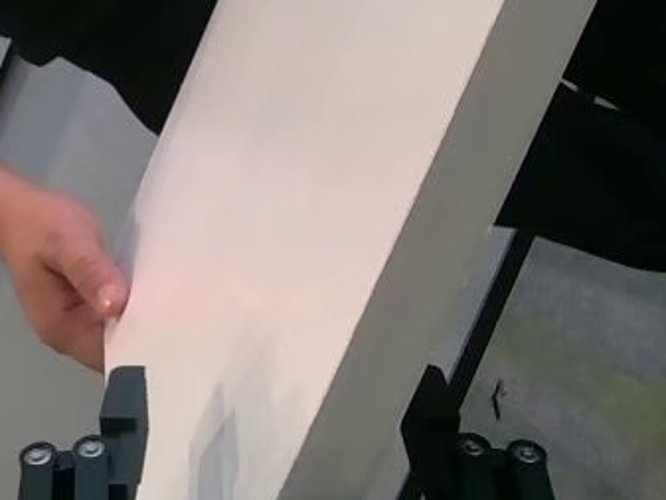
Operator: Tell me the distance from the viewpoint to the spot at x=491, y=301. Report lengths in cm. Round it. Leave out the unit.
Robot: 172
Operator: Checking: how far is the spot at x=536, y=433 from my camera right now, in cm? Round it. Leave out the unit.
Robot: 147
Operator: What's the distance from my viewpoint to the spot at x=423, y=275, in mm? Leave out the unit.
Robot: 159
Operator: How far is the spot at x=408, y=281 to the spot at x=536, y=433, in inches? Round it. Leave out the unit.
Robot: 55
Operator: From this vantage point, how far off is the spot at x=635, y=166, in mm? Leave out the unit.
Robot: 868
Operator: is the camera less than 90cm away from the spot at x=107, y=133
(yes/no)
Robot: no
